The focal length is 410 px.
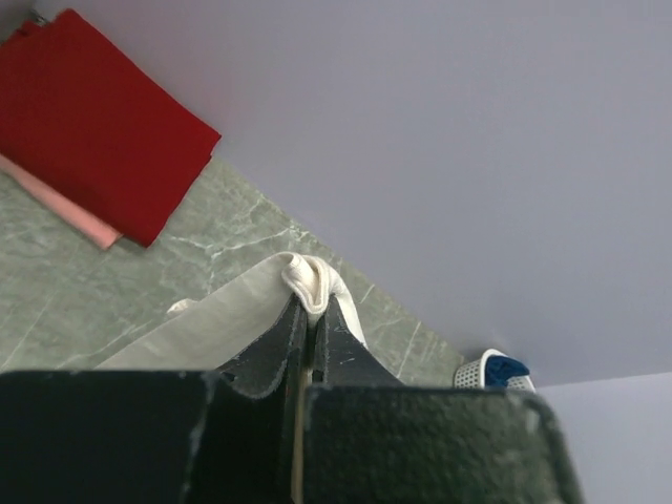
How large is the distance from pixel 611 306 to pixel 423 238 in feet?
1.160

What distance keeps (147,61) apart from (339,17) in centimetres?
28.6

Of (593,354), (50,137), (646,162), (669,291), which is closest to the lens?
(50,137)

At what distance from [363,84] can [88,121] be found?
33.8 centimetres

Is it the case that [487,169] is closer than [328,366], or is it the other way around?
[328,366]

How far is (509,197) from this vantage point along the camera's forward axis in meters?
0.593

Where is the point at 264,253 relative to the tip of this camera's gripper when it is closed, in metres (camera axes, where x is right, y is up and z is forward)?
(-0.107, 0.019, 0.514)

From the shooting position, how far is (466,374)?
869 millimetres

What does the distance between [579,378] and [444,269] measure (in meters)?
0.459

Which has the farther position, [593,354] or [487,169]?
[593,354]

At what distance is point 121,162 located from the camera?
0.499 m

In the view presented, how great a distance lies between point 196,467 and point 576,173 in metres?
0.615

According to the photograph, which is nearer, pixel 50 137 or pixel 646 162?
pixel 50 137

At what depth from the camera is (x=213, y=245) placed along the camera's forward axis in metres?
0.605

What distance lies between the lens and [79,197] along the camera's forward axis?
1.518 feet

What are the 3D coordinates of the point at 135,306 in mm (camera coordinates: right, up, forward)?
(-244, -63, 503)

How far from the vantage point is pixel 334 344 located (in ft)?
0.314

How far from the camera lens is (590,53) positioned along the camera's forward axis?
0.429 meters

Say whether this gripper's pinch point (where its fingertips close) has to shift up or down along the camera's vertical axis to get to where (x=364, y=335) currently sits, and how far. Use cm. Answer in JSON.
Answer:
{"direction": "down", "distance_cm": 13.1}

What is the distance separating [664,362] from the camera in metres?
0.792

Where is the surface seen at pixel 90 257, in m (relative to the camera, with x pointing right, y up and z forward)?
(-0.291, -0.004, 0.486)

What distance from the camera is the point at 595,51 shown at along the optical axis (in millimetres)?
427

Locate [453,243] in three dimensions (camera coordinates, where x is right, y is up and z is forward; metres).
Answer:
(0.199, 0.019, 0.689)

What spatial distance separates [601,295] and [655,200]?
0.215m

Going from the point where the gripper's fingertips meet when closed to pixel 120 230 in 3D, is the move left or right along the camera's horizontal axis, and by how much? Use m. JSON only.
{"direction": "left", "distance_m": 0.250}

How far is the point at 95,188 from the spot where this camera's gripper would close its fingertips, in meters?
0.427

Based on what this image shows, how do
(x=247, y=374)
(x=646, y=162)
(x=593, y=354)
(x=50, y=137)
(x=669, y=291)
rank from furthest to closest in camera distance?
(x=593, y=354), (x=669, y=291), (x=646, y=162), (x=50, y=137), (x=247, y=374)
